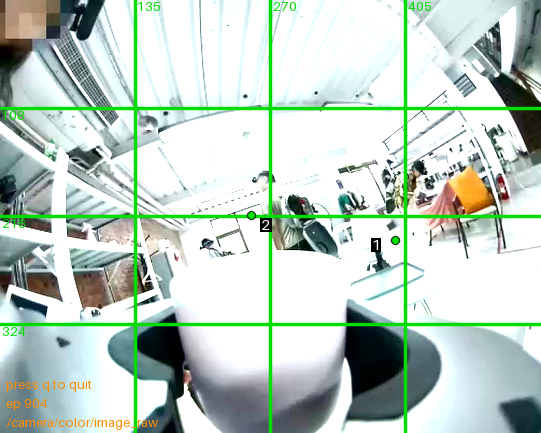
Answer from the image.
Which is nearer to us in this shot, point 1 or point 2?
Point 1
